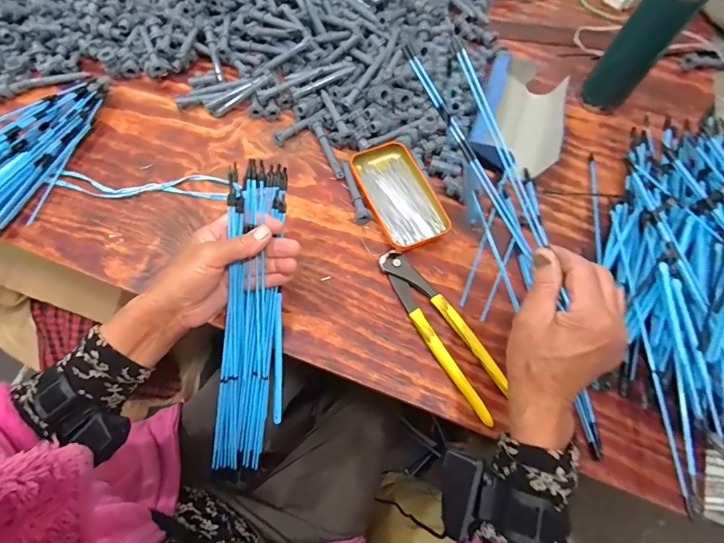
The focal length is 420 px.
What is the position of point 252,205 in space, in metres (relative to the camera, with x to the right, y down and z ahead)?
(-0.108, -0.064, 0.403)

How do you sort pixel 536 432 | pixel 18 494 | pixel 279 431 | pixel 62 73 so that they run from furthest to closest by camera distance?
pixel 279 431 > pixel 62 73 > pixel 536 432 > pixel 18 494

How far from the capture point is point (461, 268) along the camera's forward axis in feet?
1.685

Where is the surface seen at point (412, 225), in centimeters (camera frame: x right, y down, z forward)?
(6.0, -5.6, 53.1)

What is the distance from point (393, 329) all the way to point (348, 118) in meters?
0.301

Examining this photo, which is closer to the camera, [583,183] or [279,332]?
[279,332]

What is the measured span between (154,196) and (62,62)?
0.295 meters

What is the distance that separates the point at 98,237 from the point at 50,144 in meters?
0.158

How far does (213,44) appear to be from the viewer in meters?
0.608

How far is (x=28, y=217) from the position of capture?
0.494m

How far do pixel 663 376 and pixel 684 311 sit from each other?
2.71 inches

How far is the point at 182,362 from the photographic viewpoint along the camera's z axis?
3.439ft

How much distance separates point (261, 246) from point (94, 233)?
259 millimetres

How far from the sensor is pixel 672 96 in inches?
26.35

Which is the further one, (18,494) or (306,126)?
(306,126)

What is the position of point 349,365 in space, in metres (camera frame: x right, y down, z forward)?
(-0.015, 0.100, 0.450)

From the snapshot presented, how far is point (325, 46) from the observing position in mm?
608

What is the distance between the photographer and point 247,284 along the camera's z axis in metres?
0.419

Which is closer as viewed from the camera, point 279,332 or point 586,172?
point 279,332

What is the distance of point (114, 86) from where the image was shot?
0.582 metres

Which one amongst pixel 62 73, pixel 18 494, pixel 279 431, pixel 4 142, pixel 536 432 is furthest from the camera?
pixel 279 431

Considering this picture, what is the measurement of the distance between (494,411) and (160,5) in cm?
71.7

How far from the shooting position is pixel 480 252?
0.520 metres
